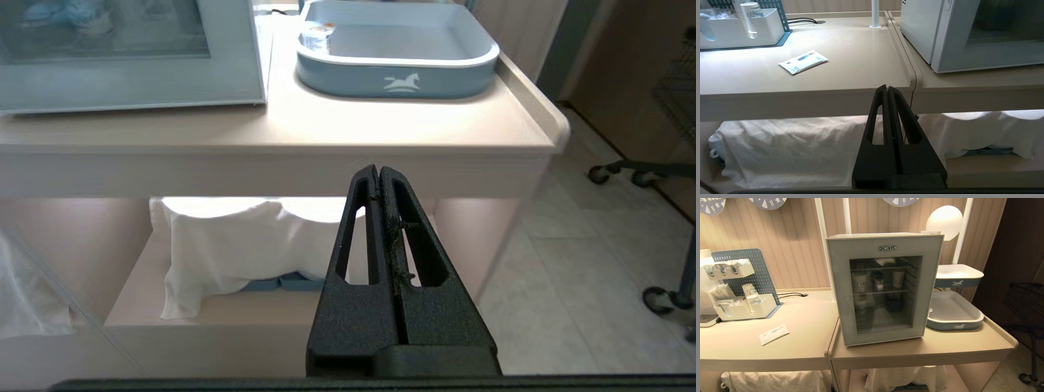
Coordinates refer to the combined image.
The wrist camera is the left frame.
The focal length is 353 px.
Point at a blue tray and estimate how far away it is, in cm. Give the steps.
Location: (400, 83)
Opposite edges: (296, 48), (499, 51)
Apparent span = √((499 − 296)² + (51 − 48)²) = 203 px
Actual span ≈ 31.6 cm
Distance = focal length × actual span / apparent span = 353 × 31.6 / 203 = 54.9 cm
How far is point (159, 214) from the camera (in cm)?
78.2
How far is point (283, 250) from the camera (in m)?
0.74
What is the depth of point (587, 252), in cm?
147.0
